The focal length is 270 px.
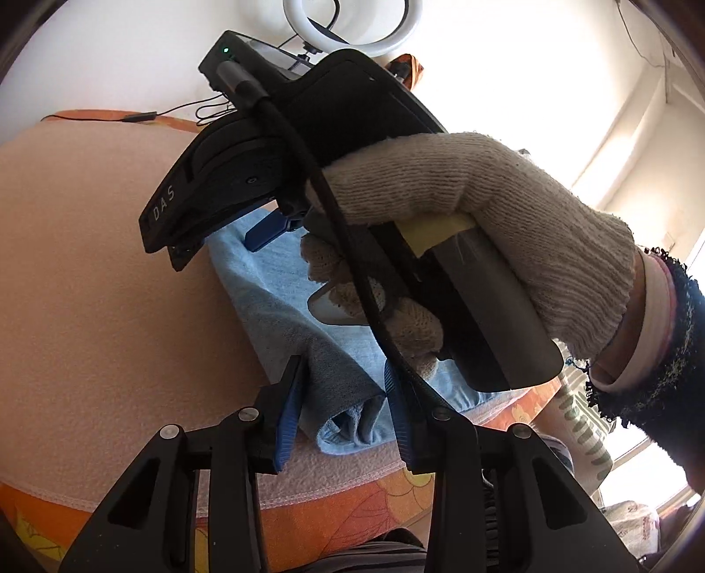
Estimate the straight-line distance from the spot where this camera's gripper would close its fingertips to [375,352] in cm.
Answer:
8.9

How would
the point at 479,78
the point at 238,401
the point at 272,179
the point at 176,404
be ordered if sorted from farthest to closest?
the point at 479,78 > the point at 238,401 > the point at 176,404 > the point at 272,179

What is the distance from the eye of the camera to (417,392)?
84 millimetres

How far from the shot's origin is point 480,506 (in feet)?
0.129

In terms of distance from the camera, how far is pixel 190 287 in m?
0.182

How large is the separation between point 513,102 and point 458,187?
0.877 m

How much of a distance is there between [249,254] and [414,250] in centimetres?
16.2

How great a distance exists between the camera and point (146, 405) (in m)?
0.112

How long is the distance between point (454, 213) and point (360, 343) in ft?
0.503

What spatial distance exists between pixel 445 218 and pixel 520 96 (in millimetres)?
897

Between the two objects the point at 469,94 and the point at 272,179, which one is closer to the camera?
the point at 272,179

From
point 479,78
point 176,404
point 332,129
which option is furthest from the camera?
point 479,78

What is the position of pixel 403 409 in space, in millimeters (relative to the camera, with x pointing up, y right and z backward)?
(-36, 18, -79)

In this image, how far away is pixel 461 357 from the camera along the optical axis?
91mm

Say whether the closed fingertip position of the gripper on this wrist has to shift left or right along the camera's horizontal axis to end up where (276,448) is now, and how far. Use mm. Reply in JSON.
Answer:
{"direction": "left", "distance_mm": 19}

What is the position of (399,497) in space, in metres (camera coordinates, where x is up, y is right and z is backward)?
(-0.139, 0.035, -0.146)

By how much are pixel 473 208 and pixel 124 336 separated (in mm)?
193

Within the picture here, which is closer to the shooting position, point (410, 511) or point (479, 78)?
point (410, 511)

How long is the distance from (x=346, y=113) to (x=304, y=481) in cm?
17.1

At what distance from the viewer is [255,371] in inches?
6.69

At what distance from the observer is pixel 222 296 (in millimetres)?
195

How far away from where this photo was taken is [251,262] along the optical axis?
0.210 meters

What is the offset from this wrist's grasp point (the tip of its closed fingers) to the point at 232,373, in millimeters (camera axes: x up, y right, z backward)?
(-16, -74, -29)

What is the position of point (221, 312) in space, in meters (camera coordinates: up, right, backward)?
(-0.014, -0.092, -0.185)

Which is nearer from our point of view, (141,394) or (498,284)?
(498,284)

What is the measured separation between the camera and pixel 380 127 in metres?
0.076

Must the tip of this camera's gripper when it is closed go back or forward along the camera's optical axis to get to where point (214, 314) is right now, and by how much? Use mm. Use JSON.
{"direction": "forward", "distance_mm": 50}
